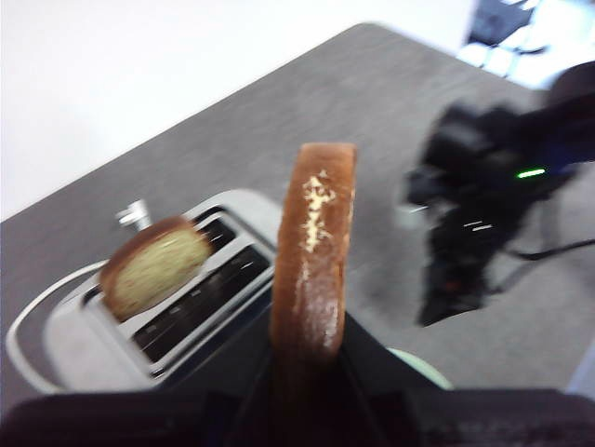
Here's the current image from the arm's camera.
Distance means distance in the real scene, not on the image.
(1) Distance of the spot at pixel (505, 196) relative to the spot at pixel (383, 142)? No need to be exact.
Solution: approximately 18 inches
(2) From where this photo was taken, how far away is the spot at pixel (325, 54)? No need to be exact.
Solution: approximately 39 inches
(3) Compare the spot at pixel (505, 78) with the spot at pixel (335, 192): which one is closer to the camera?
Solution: the spot at pixel (335, 192)
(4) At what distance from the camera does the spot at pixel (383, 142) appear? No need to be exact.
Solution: approximately 31 inches
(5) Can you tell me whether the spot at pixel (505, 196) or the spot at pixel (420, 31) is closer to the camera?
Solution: the spot at pixel (505, 196)
